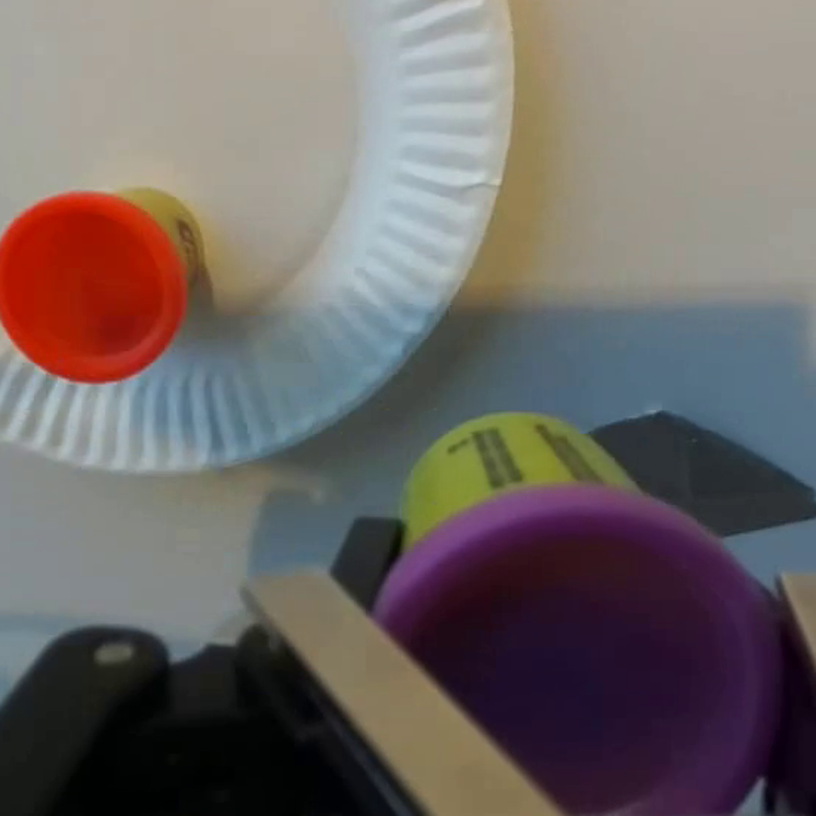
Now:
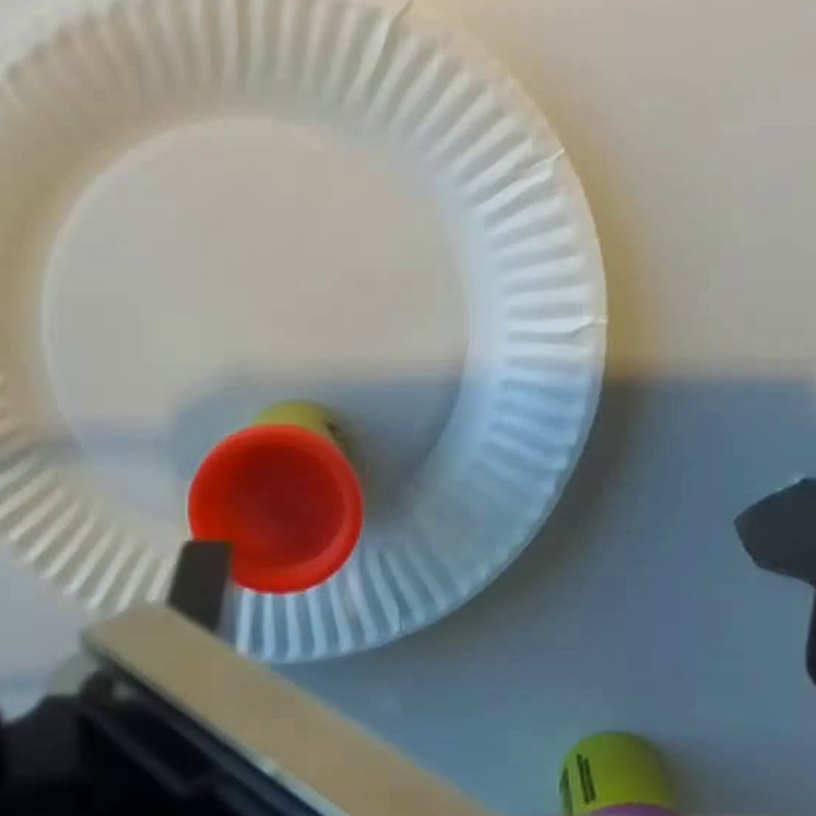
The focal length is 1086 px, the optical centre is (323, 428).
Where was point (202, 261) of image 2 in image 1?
[85, 2]
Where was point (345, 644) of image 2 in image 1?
[148, 463]
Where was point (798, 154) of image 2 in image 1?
[749, 55]
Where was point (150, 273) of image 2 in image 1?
[25, 0]
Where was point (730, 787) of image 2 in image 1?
hidden
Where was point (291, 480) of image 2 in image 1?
[110, 262]
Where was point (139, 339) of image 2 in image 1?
[0, 75]
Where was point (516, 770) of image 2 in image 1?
hidden
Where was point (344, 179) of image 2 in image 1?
out of view
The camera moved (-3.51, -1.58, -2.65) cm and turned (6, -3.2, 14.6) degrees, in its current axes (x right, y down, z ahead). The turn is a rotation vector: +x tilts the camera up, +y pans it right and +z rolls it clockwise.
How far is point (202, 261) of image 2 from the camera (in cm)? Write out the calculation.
Match in image 1: (85, 2)
Lens distortion: small
With the camera's turn undone = (85, 2) rotated by (-6, 3.2, -14.6) degrees = (73, 194)
Shift in x = 73 - 202 = -129 px
Pixels from centre = 73 - 323 = -250 px
Depth = (focal length * move right - pixels from centre * move ahead) / shift = (1086 * (-3.51) - (-250) * (-2.65)) / (-129) = (-3811.86 - 662.5) / (-129) = -4474.36 / (-129) = 34.7 cm
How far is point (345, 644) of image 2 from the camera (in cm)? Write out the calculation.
Match in image 1: (148, 463)
Lens distortion: small
With the camera's turn undone = (148, 463) rotated by (-6, 3.2, -14.6) degrees = (237, 611)
Shift in x = 237 - 345 = -108 px
Pixels from centre = 237 - 323 = -86 px
Depth = (focal length * move right - pixels from centre * move ahead) / shift = (1086 * (-3.51) - (-86) * (-2.65)) / (-108) = (-3811.86 - 227.9) / (-108) = -4039.76 / (-108) = 37.4 cm
